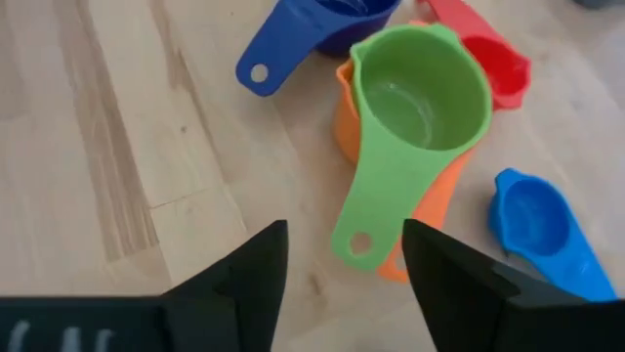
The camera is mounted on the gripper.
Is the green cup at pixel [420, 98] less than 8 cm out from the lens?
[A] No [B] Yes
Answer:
[A] No
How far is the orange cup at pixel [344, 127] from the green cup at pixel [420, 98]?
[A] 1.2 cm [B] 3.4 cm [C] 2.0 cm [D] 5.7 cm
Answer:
[D] 5.7 cm
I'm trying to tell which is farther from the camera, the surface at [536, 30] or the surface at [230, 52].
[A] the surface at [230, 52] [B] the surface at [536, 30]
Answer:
[B] the surface at [536, 30]
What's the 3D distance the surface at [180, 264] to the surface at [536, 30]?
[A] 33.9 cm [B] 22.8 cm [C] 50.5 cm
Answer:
[A] 33.9 cm
